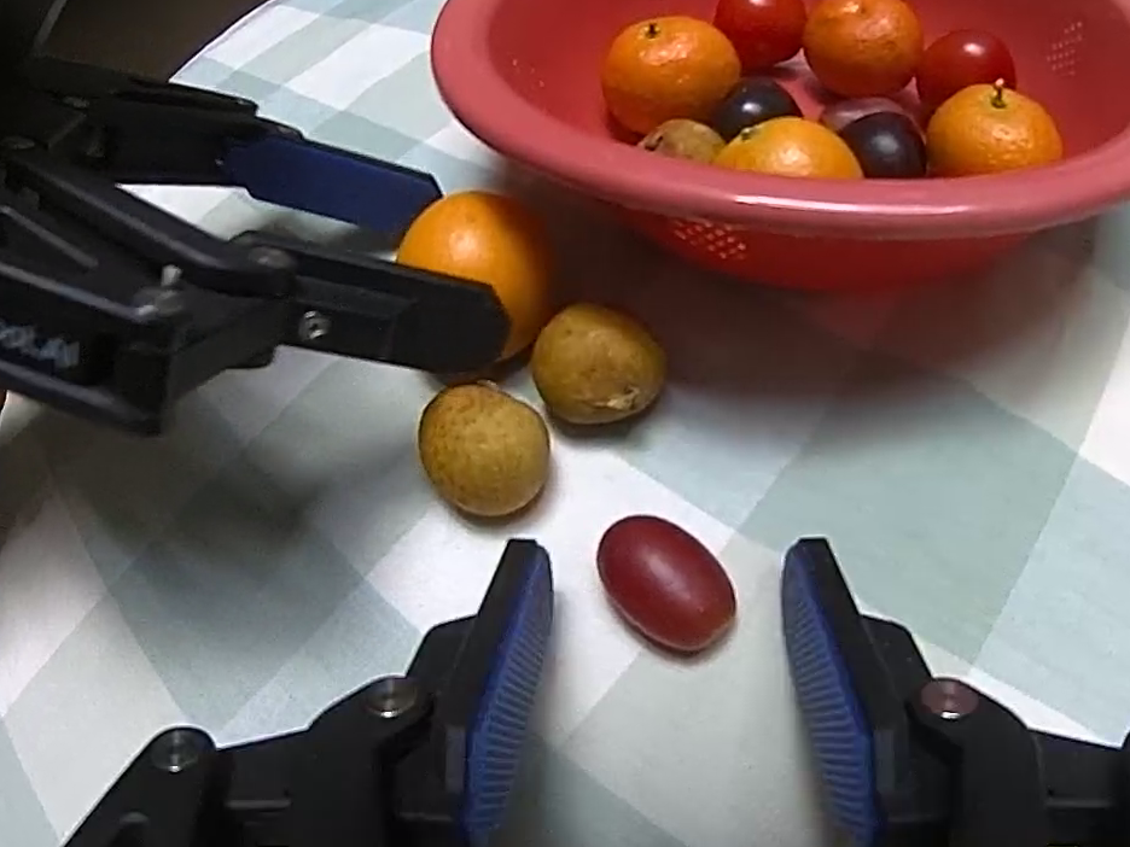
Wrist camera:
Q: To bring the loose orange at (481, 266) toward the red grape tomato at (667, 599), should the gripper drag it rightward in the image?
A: yes
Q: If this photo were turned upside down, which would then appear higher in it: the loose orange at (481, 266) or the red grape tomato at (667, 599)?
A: the red grape tomato
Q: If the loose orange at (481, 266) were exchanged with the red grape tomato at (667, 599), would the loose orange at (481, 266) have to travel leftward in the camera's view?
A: no
